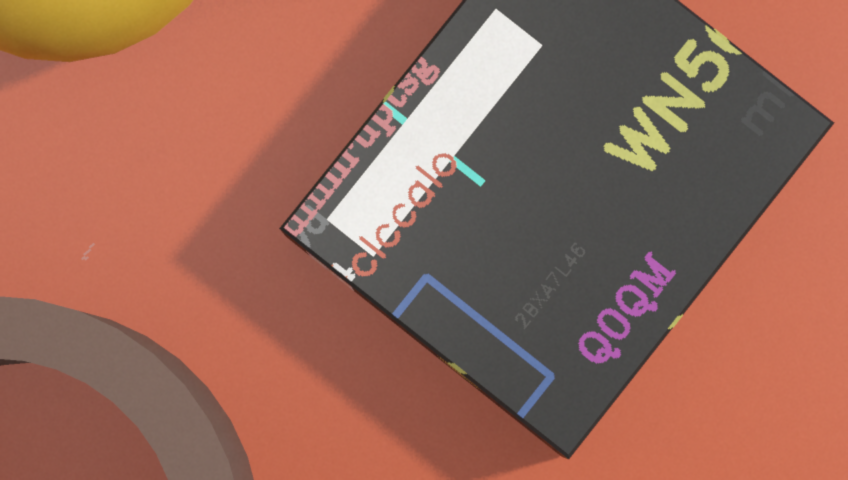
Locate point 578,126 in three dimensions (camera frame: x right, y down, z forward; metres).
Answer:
(0.032, -0.024, 0.479)

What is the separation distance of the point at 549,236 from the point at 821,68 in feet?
0.257

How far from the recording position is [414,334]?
477 millimetres

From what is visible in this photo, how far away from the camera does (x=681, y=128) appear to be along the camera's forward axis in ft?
1.572

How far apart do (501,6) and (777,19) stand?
0.223 feet

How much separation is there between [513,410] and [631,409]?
3.8 cm

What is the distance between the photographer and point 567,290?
1.564 ft

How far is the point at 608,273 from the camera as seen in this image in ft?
1.565

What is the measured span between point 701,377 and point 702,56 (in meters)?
0.072

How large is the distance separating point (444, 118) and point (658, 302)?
5.9 centimetres

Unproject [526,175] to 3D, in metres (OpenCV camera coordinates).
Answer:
(0.021, -0.013, 0.479)

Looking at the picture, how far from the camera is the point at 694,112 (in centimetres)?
48.0

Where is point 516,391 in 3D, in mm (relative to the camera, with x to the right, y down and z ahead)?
(19, 31, 475)

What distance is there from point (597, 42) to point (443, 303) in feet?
0.209

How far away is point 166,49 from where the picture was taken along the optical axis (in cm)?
50.8

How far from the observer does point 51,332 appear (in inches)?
17.93

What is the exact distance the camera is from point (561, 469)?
50.1 cm

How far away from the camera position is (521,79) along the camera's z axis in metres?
0.480
